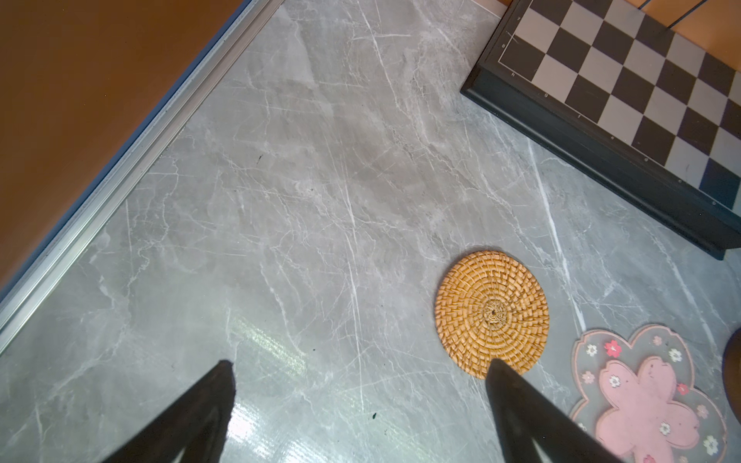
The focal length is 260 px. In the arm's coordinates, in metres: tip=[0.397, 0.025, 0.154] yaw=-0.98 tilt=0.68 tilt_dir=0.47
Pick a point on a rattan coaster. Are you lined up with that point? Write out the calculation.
Rattan coaster: pixel (490, 313)
Where the gripper would land if lowered vertically: (344, 322)
Gap right in the image ≈ 0.134 m
Gap up in the image ≈ 0.006 m
Image right, in the arm's axes = (cos(yaw), sin(yaw)) = (cos(-0.98), sin(-0.98)) = (0.557, -0.830)
Image up, in the arm's axes = (-sin(yaw), cos(yaw)) = (0.830, 0.557)
Move = gap right · image right + gap up · image up = 0.134 · (0.557, -0.830) + 0.006 · (0.830, 0.557) = (0.080, -0.108) m
Goal = tip + move = (0.397, 0.025) + (0.080, -0.108) = (0.477, -0.083) m
Distance to move = √(0.080² + (-0.108)²) = 0.134 m
Lined up (within 0.02 m)? 0.134 ≥ 0.02, so no
